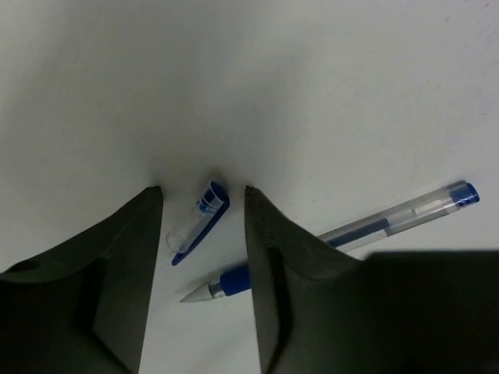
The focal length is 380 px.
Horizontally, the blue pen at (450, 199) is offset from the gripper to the right.
